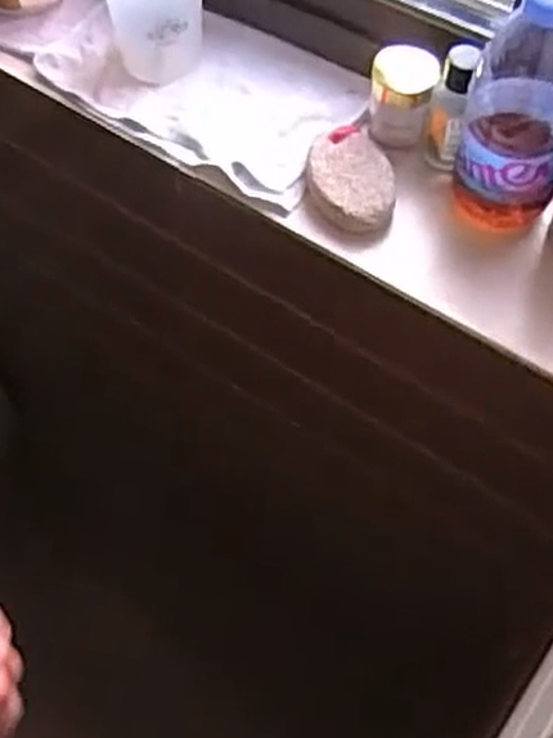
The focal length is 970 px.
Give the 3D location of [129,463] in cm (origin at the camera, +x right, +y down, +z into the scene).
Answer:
(-24.3, 15.2, 160.7)

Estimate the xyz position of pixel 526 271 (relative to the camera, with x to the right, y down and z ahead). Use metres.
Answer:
(0.179, -0.072, 0.722)

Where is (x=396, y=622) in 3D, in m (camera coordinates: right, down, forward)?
(0.171, 0.365, 1.506)

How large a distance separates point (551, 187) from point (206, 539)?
1.076 meters

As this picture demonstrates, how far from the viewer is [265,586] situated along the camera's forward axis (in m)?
1.605

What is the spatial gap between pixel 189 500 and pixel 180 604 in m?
0.178

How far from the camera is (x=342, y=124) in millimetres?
735

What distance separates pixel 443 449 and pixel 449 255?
0.161 m

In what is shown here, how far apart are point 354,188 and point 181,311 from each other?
29.3 centimetres

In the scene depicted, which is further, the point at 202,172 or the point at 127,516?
the point at 127,516

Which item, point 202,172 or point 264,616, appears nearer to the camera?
point 202,172

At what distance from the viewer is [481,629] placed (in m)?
1.450

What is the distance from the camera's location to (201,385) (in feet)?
3.426

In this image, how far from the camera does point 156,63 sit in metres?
0.774

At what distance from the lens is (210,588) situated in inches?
64.26

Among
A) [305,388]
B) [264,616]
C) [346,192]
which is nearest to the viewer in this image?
[346,192]

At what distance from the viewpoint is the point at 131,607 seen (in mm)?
1656

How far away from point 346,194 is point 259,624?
106.0cm

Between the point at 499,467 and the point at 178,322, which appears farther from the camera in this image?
the point at 178,322

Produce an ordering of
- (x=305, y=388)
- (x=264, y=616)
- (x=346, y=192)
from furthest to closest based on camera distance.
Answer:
(x=264, y=616), (x=305, y=388), (x=346, y=192)

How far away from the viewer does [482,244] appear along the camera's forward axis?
0.732 metres

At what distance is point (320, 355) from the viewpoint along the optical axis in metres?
0.825

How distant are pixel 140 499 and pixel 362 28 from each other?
1.051 meters
